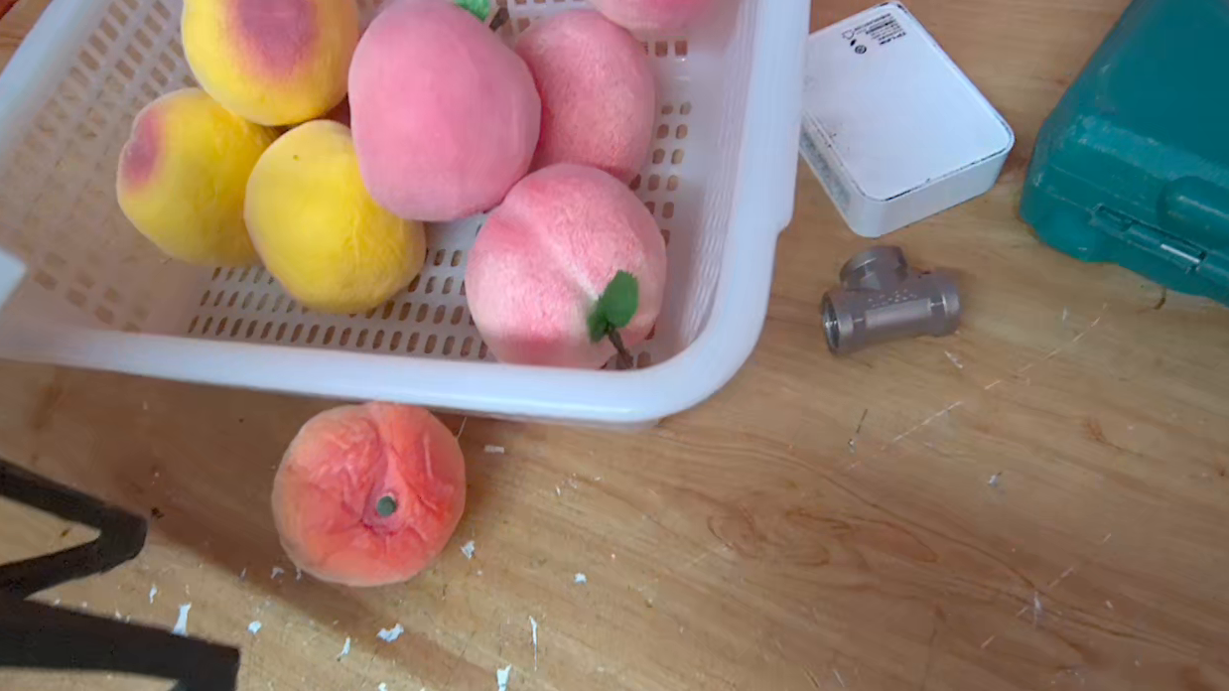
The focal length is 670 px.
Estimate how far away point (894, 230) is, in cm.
30.2
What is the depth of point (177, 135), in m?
0.309
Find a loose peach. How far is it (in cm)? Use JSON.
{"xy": [368, 494], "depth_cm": 23.6}
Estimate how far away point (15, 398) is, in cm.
37.6
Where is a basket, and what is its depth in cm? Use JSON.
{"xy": [219, 365], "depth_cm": 21.6}
